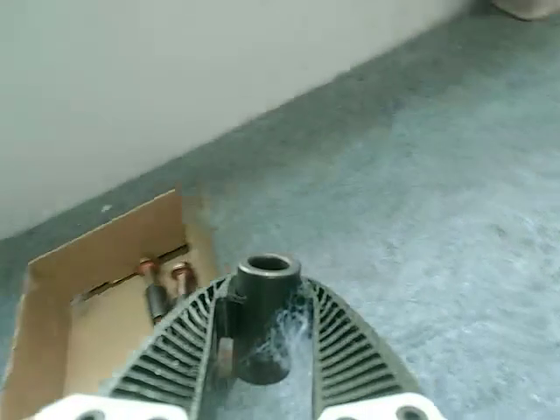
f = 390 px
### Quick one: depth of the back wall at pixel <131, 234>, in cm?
The camera is 34.4 cm from the back wall at pixel <131, 234>.

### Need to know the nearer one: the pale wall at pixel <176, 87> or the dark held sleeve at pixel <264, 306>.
The dark held sleeve is nearer.

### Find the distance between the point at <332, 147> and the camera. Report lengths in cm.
Approximately 38.0 cm.

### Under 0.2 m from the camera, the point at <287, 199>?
No.

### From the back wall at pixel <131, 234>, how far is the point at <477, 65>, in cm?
Roughly 35.5 cm in a straight line.

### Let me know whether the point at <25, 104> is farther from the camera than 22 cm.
Yes.

